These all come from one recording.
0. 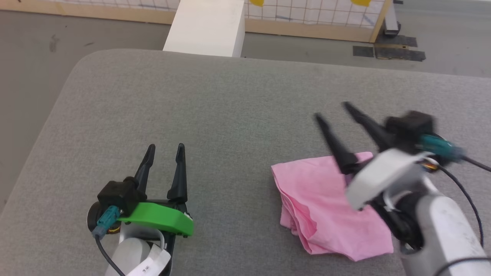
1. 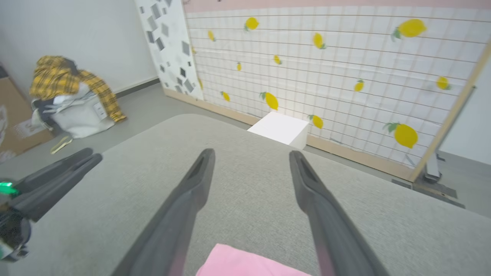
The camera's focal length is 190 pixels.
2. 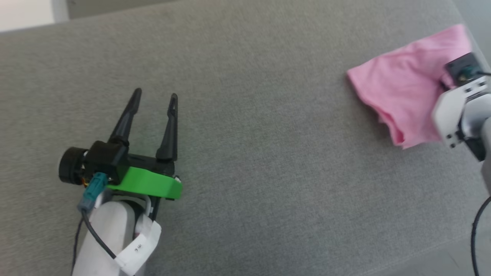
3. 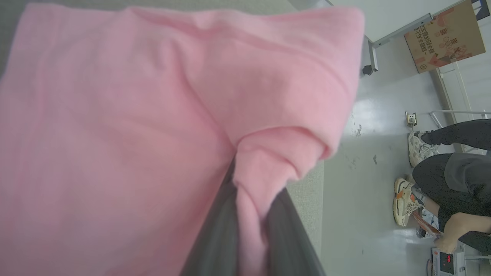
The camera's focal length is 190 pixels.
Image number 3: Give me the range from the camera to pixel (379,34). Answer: 103.6 centimeters or so.
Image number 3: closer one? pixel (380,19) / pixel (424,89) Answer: Should be pixel (380,19).
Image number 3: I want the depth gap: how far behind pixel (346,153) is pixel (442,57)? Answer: Approximately 63.4 centimeters.
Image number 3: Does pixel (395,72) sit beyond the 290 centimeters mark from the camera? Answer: no
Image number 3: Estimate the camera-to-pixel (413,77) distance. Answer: Looks like 150.5 centimeters.
